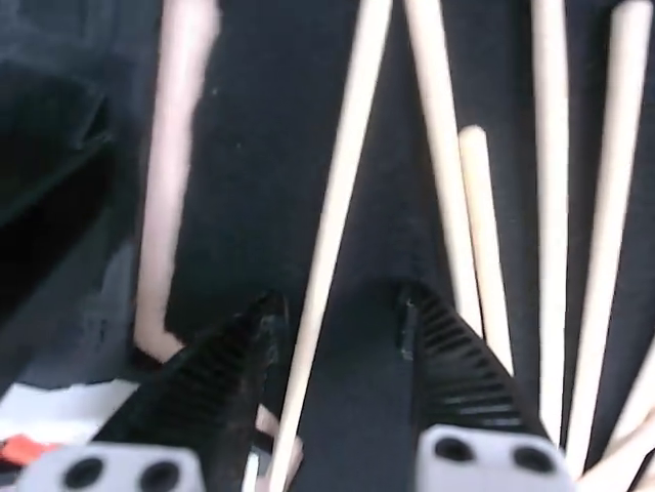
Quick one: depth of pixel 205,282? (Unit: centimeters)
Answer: about 12.9 cm
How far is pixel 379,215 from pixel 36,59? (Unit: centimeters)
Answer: about 8.3 cm
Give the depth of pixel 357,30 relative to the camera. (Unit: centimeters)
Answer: about 9.5 cm
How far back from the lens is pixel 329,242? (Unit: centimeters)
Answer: about 12.0 cm
